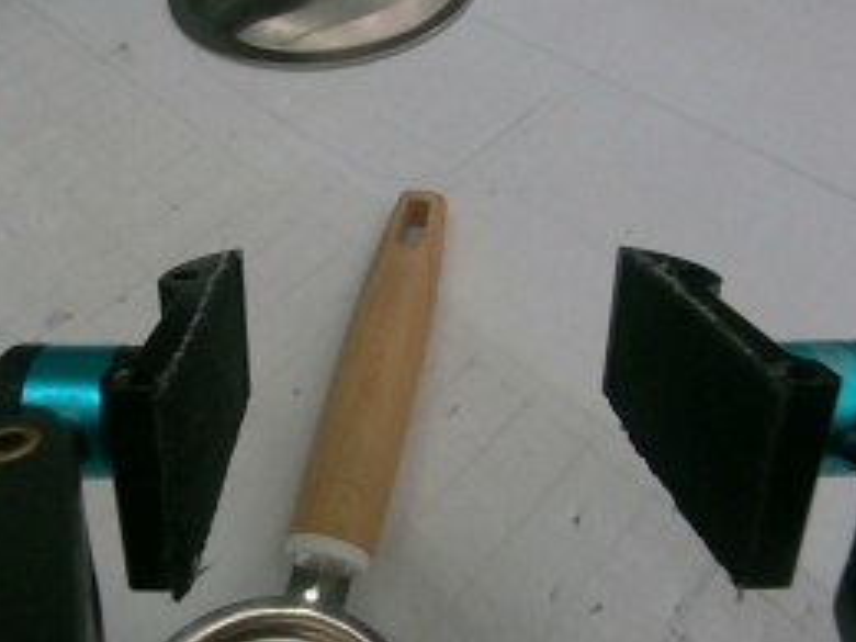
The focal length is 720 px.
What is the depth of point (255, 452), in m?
0.19
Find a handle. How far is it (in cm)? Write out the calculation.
Location: (353, 465)
Endpoints: (333, 369), (415, 391)
Span in the image = sqrt((415 - 333)**2 + (391 - 369)**2) = 85 px
Real span ~ 2.2 cm
Depth = focal length * real span / span in the image = 720 * 2.2 / 85 = 18.6 cm
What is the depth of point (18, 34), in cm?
32.8
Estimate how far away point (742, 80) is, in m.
0.27
